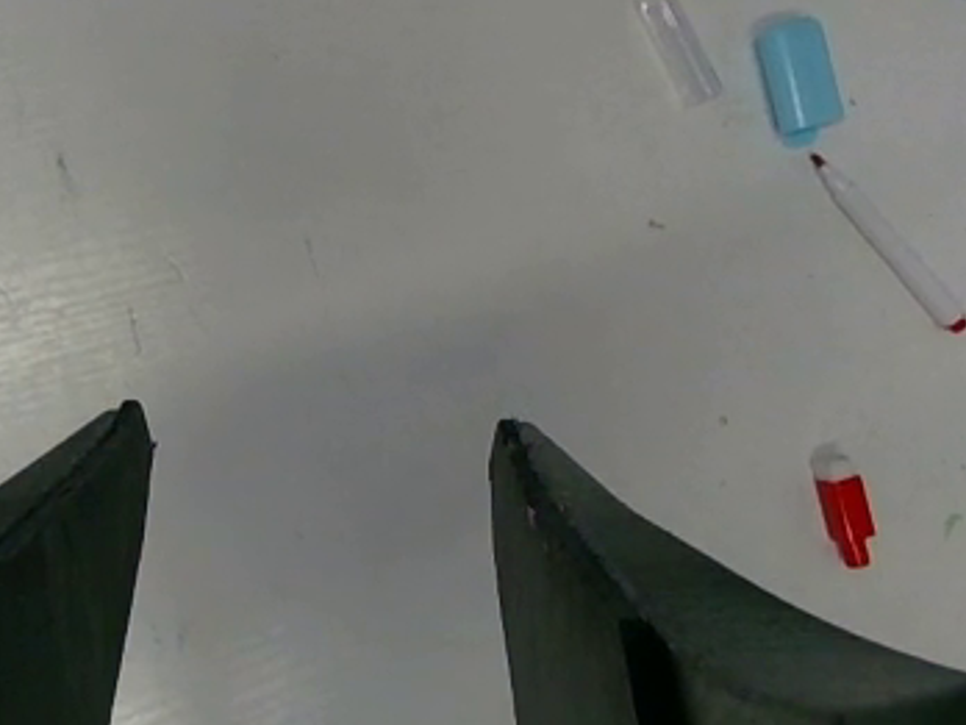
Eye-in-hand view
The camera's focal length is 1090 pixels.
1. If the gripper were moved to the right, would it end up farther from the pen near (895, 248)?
no
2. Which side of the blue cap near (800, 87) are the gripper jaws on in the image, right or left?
left
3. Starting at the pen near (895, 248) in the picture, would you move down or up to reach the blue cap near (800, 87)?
up
